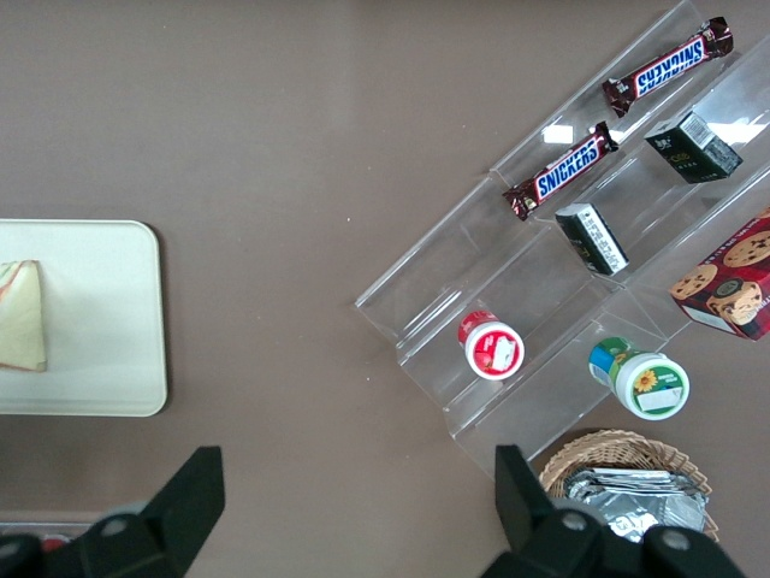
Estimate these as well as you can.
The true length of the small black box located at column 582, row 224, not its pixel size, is eight centimetres.
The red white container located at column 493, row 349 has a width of four centimetres.
